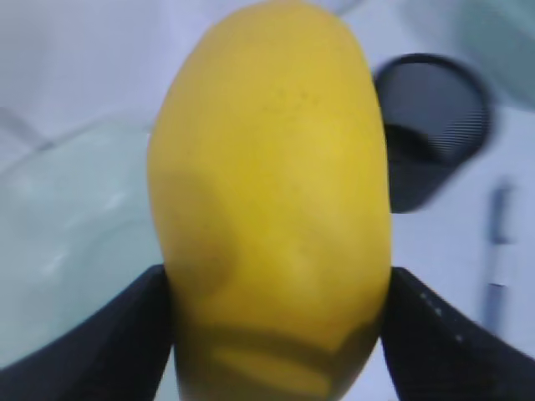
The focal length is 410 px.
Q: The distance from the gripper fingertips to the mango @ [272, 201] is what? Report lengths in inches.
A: 1.9 in
